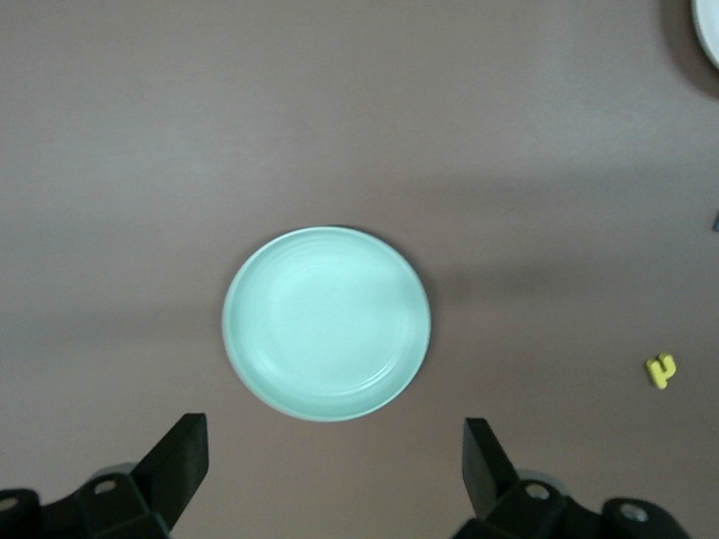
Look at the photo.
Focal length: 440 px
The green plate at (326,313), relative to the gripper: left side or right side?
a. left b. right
a

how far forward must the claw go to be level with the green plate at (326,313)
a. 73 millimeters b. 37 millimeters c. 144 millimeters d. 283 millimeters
d

